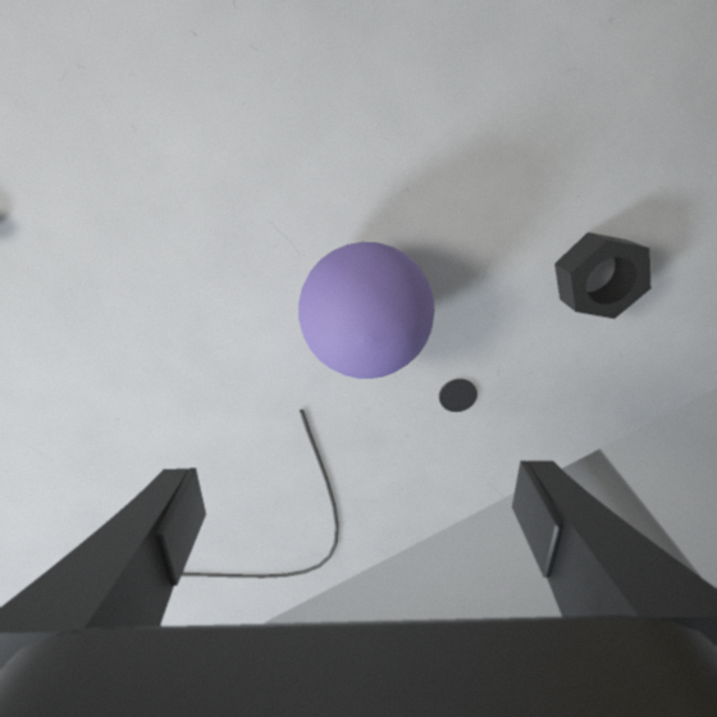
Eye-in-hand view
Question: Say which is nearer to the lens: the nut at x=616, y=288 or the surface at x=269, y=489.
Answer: The nut at x=616, y=288 is nearer the lens.

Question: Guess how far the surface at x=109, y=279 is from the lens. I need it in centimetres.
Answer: Roughly 23.8 centimetres from the viewpoint.

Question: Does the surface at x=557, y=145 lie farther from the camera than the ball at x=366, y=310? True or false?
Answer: True

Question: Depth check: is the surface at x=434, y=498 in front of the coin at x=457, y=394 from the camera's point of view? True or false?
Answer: False

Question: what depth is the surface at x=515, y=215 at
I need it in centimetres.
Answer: 22.4 centimetres or so.

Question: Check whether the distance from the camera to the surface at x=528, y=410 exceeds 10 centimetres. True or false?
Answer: True

